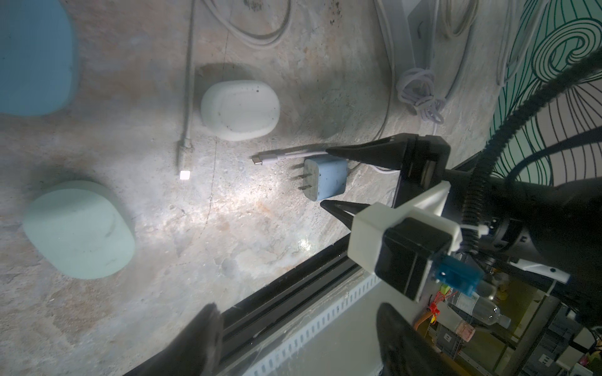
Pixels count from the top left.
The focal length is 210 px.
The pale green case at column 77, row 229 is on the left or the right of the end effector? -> Left.
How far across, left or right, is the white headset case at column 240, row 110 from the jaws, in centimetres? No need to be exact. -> 4 cm to the left.
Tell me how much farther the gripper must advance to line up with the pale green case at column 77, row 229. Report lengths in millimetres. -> Around 50 mm.
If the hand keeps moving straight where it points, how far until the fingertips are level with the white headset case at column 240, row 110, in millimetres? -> Around 104 mm.
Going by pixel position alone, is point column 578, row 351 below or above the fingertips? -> Below.
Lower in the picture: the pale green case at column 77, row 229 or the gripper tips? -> The gripper tips.
